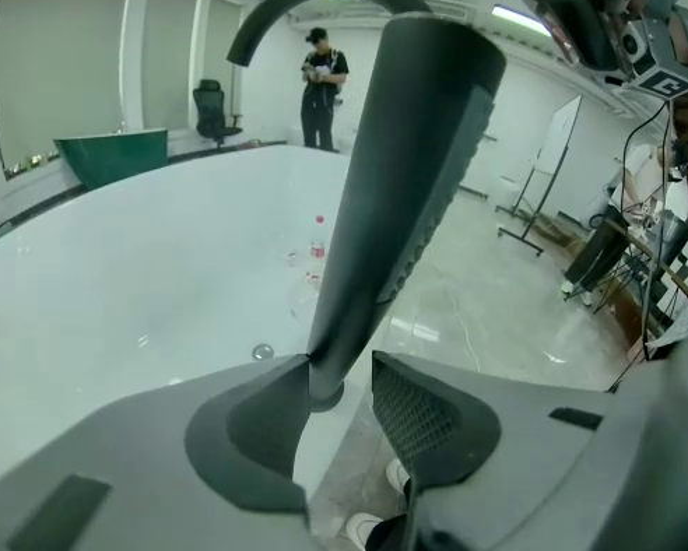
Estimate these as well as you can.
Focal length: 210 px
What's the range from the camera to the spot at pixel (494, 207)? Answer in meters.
3.120 m
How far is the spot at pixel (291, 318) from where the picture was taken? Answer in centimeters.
74.2 cm
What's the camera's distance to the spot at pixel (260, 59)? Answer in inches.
94.6 in
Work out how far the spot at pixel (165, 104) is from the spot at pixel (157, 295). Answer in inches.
125.5 in
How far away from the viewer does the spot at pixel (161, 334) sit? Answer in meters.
0.581 m
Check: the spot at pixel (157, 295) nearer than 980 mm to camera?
yes
